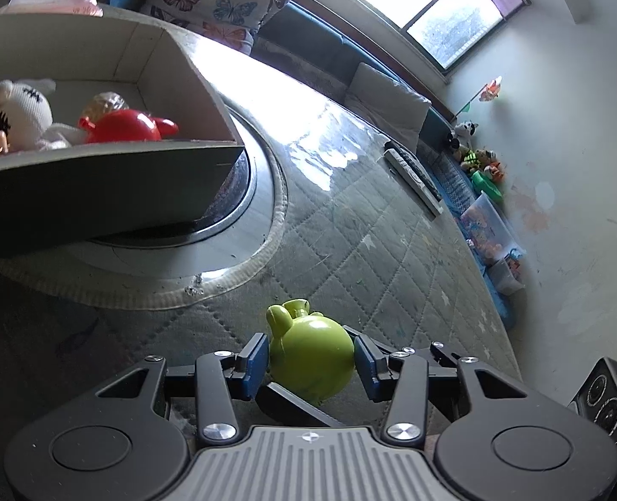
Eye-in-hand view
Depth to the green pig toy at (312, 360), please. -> 14.3 cm
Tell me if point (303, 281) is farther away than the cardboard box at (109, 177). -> yes
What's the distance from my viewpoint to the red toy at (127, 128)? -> 13.8 cm
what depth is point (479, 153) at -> 210.8 cm
